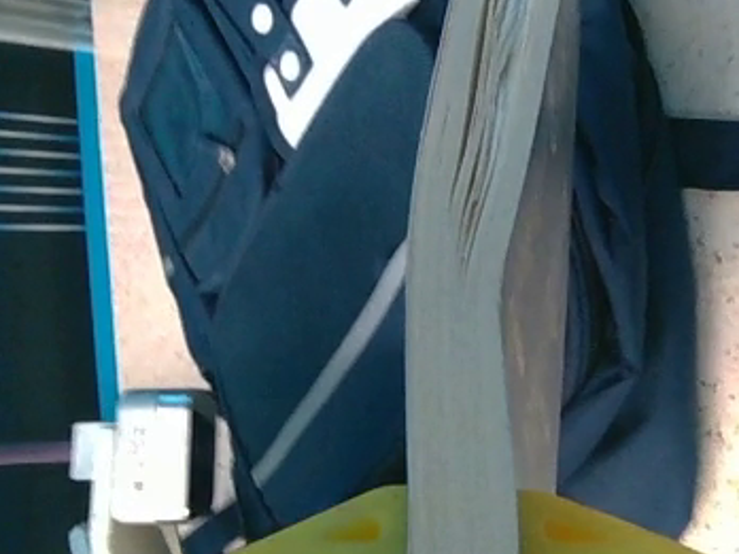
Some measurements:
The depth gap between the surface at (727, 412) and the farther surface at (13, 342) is 19.6 inches.
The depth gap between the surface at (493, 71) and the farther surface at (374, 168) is 10.4 inches.
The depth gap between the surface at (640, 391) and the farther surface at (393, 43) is 2.4 inches.
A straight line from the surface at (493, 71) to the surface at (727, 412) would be 9.0 inches long.
